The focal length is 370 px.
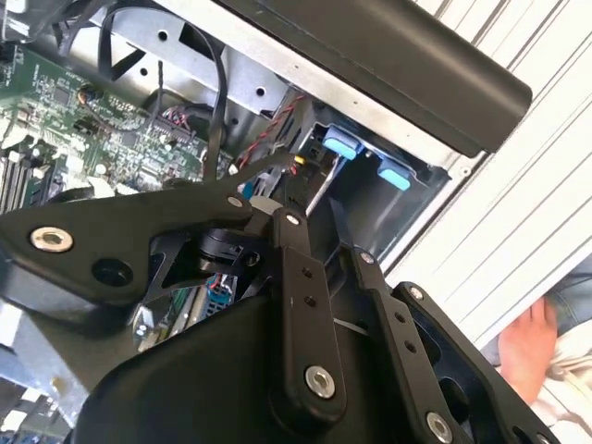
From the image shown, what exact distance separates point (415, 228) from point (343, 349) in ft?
0.382

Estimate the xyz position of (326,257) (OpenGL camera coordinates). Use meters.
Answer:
(0.011, -0.013, -0.129)

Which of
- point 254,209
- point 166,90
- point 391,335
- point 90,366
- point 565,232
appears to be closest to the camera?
point 90,366

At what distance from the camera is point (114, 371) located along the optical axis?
5.8 cm

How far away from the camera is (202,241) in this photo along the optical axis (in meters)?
0.103

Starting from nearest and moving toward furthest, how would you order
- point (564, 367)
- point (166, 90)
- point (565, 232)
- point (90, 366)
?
point (90, 366), point (166, 90), point (565, 232), point (564, 367)

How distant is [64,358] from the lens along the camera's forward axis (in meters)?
0.061

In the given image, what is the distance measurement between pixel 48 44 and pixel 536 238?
0.488 meters

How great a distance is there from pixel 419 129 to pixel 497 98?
3.3 centimetres

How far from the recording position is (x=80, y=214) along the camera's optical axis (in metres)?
0.075

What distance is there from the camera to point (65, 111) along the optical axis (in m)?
0.297

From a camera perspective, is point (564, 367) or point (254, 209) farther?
point (564, 367)

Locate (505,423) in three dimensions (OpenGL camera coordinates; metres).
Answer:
(0.046, -0.044, -0.079)

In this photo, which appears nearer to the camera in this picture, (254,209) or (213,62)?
(254,209)

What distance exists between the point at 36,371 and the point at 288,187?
98 millimetres

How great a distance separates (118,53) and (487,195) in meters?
0.357

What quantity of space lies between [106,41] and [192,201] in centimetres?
15.8

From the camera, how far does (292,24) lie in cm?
13.6

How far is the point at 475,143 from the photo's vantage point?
0.159 m

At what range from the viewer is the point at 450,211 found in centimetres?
37.2

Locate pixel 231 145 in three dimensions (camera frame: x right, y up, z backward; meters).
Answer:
(-0.056, 0.067, -0.322)

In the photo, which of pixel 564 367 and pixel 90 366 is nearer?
pixel 90 366

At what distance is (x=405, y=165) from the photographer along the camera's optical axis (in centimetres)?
17.9
